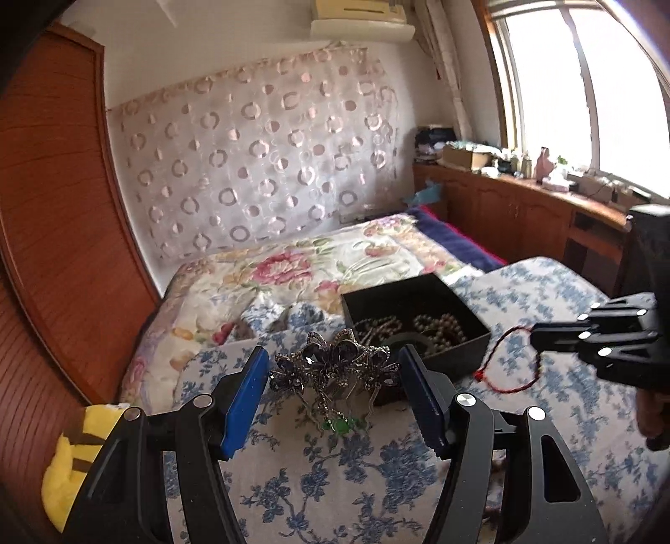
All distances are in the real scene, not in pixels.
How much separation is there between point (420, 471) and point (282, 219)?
2031 millimetres

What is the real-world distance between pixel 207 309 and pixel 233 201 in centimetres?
123.0

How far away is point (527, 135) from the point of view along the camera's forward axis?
4.280 ft

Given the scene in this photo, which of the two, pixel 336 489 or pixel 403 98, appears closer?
pixel 336 489

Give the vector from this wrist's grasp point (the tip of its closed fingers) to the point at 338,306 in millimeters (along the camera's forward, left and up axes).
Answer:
(688, -12, -36)

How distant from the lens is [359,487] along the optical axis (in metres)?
0.163

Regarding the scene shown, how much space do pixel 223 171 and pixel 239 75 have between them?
806 mm

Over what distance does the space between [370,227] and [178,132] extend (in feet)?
5.304

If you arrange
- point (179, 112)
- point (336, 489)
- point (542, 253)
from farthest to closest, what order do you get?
point (179, 112) > point (542, 253) > point (336, 489)

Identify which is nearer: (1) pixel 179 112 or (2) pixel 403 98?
(1) pixel 179 112

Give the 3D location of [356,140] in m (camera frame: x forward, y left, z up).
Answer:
(1.841, -0.177, 1.160)

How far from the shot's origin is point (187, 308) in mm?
886

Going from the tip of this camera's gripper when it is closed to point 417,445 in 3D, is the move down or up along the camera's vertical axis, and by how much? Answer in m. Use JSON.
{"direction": "down", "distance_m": 0.107}

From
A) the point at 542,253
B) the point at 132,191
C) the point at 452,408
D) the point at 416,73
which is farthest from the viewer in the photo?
the point at 416,73

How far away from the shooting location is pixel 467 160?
1457 millimetres

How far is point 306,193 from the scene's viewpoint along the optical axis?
6.459ft

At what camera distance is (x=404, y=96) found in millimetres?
1739

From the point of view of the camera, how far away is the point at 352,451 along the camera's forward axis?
19.3cm

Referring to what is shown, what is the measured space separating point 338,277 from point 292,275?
20.9 cm

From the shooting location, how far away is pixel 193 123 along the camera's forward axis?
144.2 centimetres

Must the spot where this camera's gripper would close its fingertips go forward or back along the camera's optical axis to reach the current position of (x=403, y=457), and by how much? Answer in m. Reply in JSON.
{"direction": "forward", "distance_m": 0.050}

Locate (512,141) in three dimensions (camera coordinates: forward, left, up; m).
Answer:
(1.381, -1.356, 1.093)

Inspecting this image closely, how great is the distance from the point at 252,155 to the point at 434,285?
1860mm

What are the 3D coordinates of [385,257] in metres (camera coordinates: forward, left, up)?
(1.091, -0.217, 0.119)

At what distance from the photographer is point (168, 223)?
1736mm

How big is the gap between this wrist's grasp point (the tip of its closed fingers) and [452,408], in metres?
0.071

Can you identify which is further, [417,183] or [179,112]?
[417,183]
